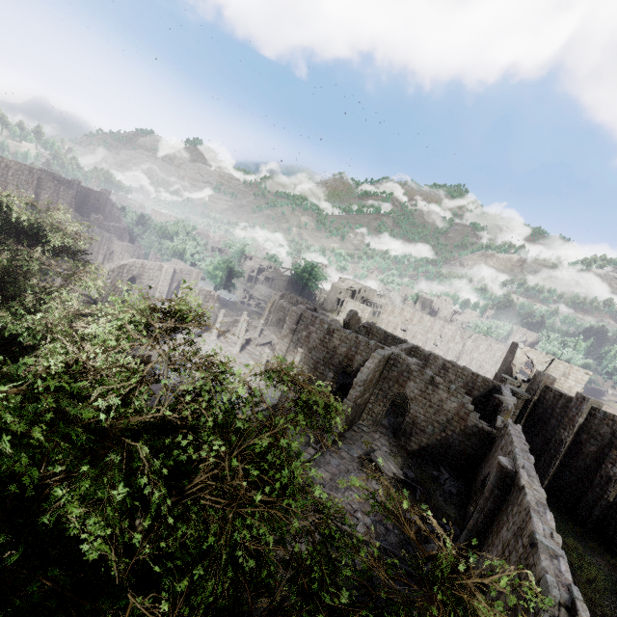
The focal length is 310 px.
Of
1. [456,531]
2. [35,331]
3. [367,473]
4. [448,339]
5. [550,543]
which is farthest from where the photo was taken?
[448,339]

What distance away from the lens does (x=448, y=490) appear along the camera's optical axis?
20938 millimetres

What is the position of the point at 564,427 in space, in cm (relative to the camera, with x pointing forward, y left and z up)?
(2595, -2153, -1002)

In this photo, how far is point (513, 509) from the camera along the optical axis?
39.0 feet

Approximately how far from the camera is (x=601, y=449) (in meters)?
23.1

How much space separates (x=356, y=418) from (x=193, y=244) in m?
42.7

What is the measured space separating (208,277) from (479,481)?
4644cm

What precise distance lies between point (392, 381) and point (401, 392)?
1148 millimetres

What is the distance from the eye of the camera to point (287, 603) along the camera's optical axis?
445 cm

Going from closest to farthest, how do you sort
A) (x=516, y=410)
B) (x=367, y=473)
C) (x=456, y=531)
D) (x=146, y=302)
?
(x=146, y=302) < (x=456, y=531) < (x=367, y=473) < (x=516, y=410)

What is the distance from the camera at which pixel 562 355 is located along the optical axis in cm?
7031

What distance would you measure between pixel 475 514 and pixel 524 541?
5584mm

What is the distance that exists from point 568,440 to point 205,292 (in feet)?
117

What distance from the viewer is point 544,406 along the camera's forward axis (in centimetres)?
2895

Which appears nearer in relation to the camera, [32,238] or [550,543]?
[550,543]

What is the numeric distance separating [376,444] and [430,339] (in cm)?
5170

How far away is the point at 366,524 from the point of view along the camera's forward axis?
16.3 metres

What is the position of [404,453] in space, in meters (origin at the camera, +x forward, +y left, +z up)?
(24.69, -7.68, -11.61)

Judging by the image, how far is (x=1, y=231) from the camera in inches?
580

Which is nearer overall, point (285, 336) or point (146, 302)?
point (146, 302)

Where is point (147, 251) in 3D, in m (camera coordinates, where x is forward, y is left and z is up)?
(59.47, 31.13, 11.06)

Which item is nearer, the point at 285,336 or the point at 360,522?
the point at 360,522

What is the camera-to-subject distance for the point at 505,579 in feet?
13.5
